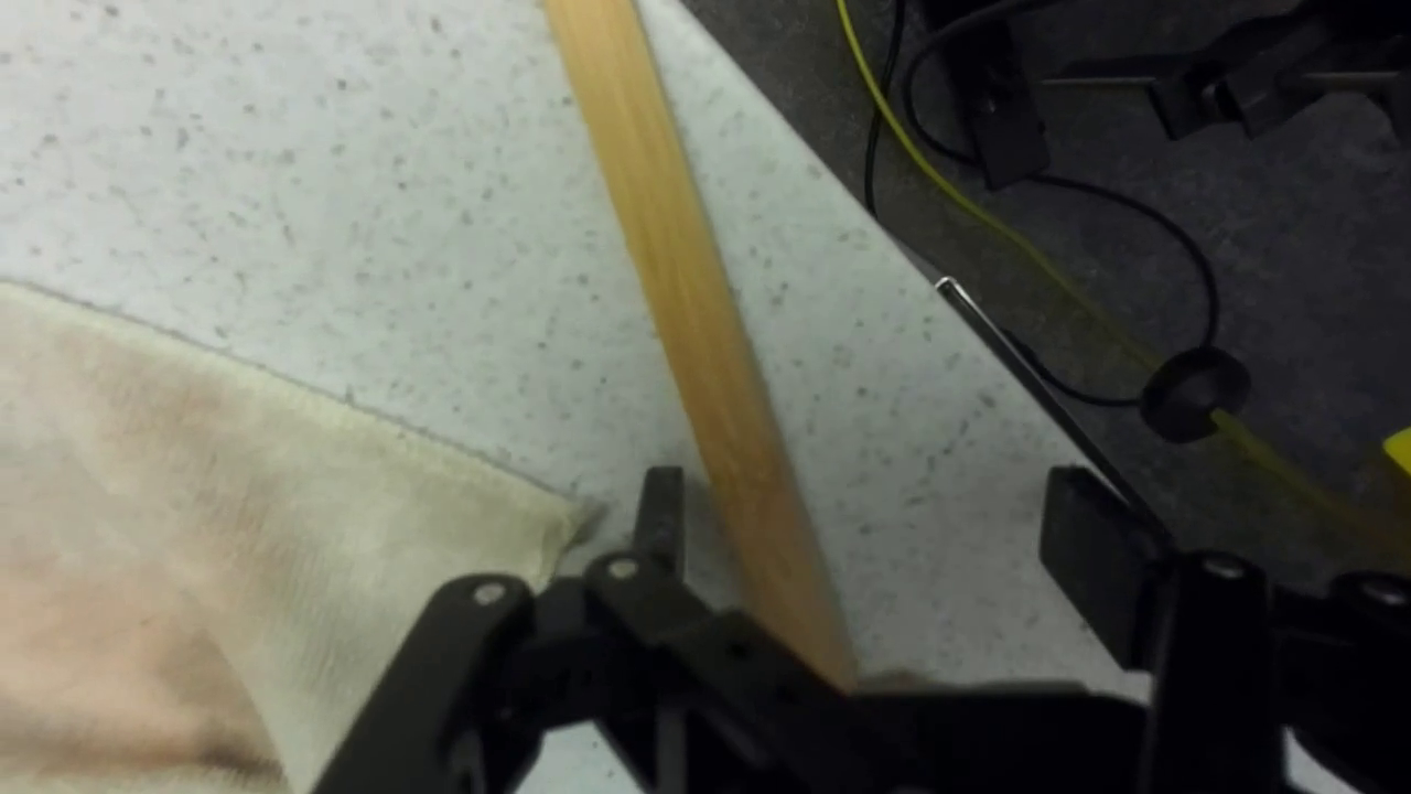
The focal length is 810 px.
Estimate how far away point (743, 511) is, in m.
0.17
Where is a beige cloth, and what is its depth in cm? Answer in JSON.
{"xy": [255, 530], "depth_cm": 16.4}
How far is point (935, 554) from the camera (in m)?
0.17
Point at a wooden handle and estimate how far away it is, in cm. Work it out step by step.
Pixel: (700, 331)
Edge pixels: (666, 354), (744, 328)
Apparent size = sqrt((744 - 666)^2 + (354 - 328)^2) = 82 px
Actual size ≈ 1.6 cm
Depth = focal length * actual size / apparent size = 810 * 1.6 / 82 = 15.8 cm
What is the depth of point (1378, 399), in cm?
104.6
